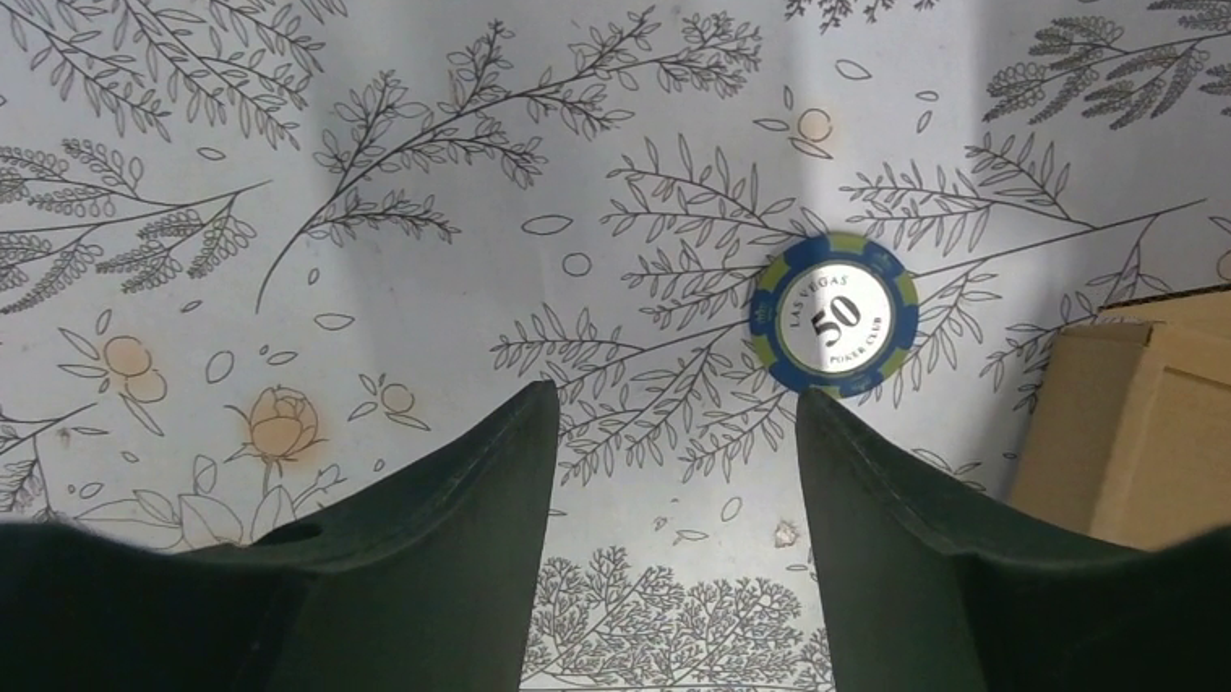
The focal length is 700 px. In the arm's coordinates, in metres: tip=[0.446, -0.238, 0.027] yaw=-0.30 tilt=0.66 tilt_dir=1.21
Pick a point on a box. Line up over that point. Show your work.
Box: at (1205, 417)
Going straight down, the gripper lands at: (678, 371)
Gap right in the picture ≈ 0.132 m
Gap up in the picture ≈ -0.013 m
Picture right, in the arm's axes = (cos(yaw), sin(yaw)) = (cos(-0.30), sin(-0.30)) = (0.955, -0.296)
Picture up, in the arm's axes = (-sin(yaw), cos(yaw)) = (0.296, 0.955)
Move = gap right · picture right + gap up · picture up = 0.132 · (0.955, -0.296) + (-0.013) · (0.296, 0.955) = (0.122, -0.051) m
Goal = tip + move = (0.446, -0.238) + (0.122, -0.051) = (0.568, -0.289) m
Distance to move = √(0.122² + (-0.051)²) = 0.132 m
Lined up to begin with (within 0.02 m)? 0.132 ≥ 0.02, so no
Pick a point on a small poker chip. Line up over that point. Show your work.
Small poker chip: at (832, 303)
Going straight down, the gripper lands at: (678, 371)
Gap right in the picture ≈ 0.036 m
Gap up in the picture ≈ 0.016 m
Picture right, in the arm's axes = (cos(yaw), sin(yaw)) = (cos(-0.30), sin(-0.30)) = (0.955, -0.296)
Picture up, in the arm's axes = (-sin(yaw), cos(yaw)) = (0.296, 0.955)
Move = gap right · picture right + gap up · picture up = 0.036 · (0.955, -0.296) + 0.016 · (0.296, 0.955) = (0.039, 0.005) m
Goal = tip + move = (0.446, -0.238) + (0.039, 0.005) = (0.485, -0.233) m
Distance to move = √(0.039² + 0.005²) = 0.039 m
Lined up to begin with (within 0.02 m)? 0.039 ≥ 0.02, so no
